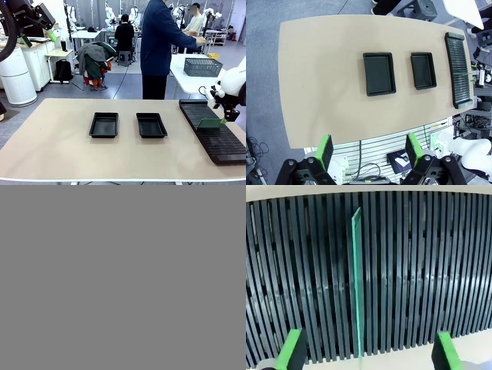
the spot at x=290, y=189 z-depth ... 203mm
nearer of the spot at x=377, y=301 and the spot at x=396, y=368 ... the spot at x=377, y=301
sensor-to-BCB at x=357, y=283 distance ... 225mm
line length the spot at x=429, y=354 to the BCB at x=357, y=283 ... 167mm
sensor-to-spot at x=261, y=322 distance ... 219mm
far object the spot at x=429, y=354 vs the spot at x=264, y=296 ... the spot at x=429, y=354
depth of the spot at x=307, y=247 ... 209mm
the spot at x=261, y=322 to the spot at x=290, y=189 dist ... 133mm
